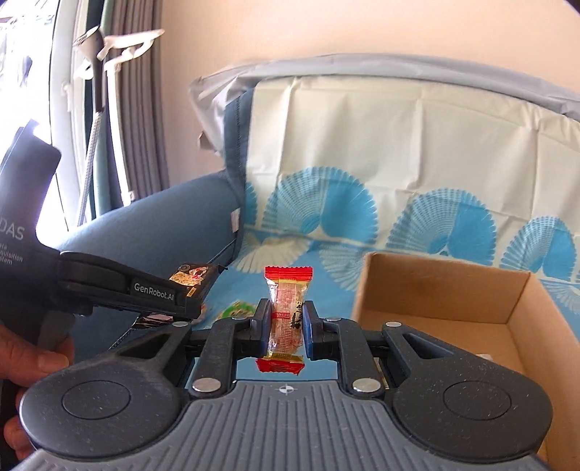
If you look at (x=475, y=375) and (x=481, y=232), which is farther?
(x=481, y=232)

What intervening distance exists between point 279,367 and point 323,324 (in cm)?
4.2

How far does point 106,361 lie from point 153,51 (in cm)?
113.4

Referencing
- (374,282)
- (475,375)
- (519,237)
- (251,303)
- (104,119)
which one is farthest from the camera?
(104,119)

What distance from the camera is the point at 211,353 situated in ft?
0.23

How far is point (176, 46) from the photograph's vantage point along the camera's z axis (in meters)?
0.76

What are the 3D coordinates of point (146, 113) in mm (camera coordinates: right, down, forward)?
(-517, -478, 819)

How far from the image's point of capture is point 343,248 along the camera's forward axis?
1.972 ft

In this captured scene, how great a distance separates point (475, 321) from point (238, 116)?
0.67 meters

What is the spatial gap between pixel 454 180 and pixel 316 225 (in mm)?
331

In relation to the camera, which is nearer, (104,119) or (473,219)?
(473,219)

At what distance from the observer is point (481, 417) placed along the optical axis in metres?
0.04

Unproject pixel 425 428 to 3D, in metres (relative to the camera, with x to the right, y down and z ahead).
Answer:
(0.027, 0.037, 0.039)

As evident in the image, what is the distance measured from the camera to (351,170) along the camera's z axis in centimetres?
57.7

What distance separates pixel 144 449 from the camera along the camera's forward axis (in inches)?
1.31

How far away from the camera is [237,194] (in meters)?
0.65

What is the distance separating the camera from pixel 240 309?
41.5cm

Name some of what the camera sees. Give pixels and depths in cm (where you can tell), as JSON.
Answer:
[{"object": "fan-patterned cover", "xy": [363, 145], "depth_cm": 55.6}, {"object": "small red-ended candy", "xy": [287, 315], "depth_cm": 13.7}, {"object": "box", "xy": [446, 286], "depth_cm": 34.6}, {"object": "window", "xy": [44, 90]}, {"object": "cracker packet", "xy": [190, 279], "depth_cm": 25.4}]
